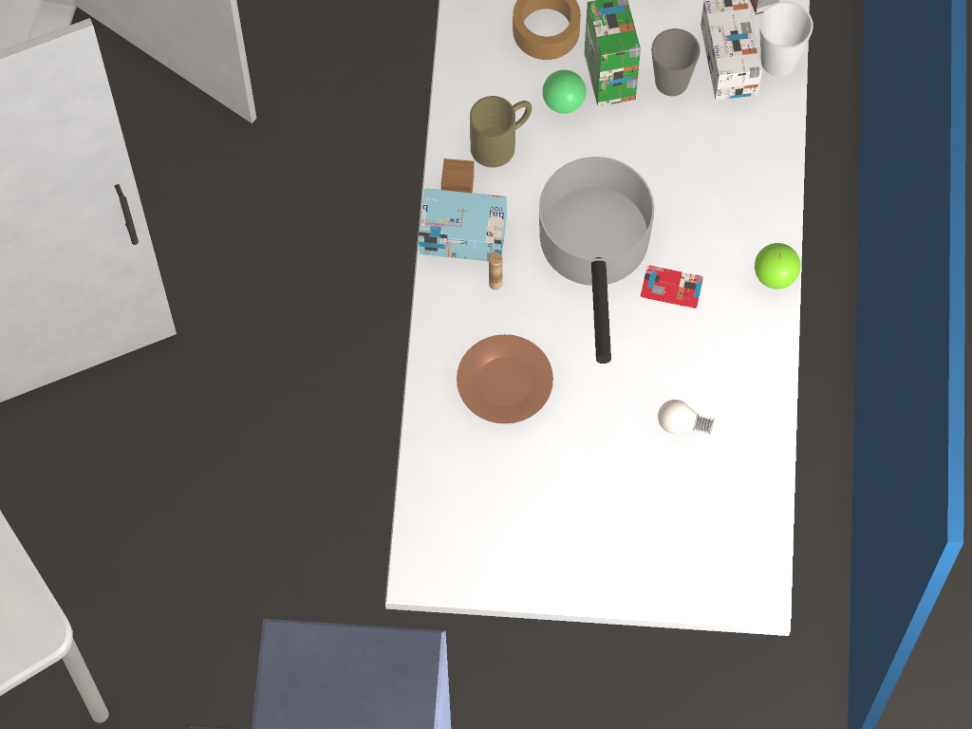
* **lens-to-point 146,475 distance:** 4.70 meters
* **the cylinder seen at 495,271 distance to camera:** 4.06 meters
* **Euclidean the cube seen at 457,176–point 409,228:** 0.74 meters
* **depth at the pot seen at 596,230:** 4.16 meters
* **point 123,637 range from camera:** 4.59 meters
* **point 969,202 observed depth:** 4.90 meters
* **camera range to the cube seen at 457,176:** 4.15 meters
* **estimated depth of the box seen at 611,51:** 4.10 meters
